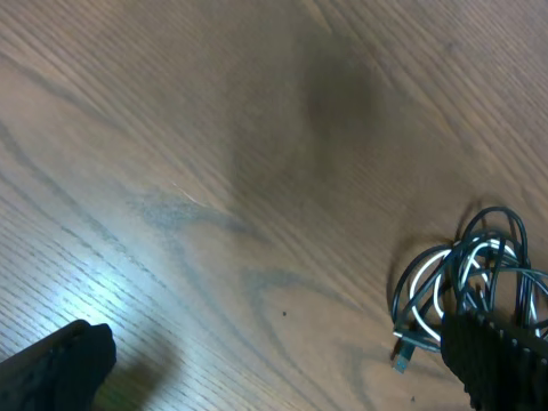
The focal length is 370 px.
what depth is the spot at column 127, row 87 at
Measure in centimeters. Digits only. 29.3
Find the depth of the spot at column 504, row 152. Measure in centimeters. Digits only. 36.0
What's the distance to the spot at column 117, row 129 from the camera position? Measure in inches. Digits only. 11.4
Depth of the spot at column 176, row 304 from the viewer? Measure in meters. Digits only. 0.293
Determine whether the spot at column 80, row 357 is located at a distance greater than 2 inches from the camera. yes
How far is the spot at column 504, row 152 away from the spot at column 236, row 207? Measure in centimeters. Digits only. 26.7
